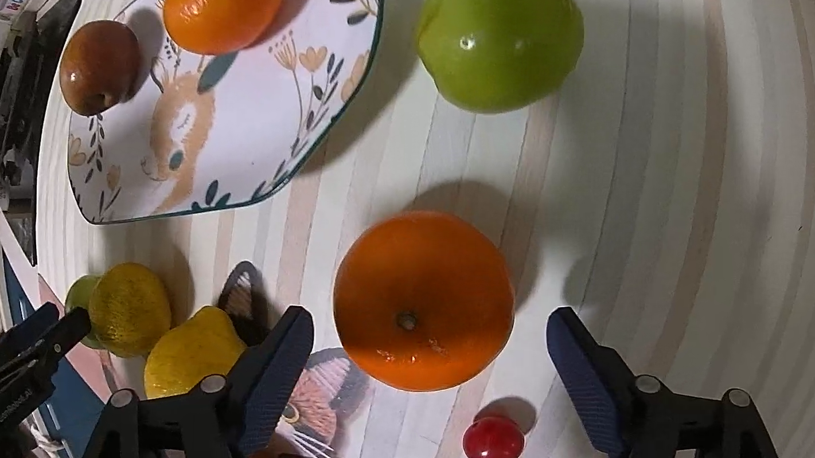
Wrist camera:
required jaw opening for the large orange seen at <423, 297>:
2.2 in
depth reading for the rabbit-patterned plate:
6.1 in
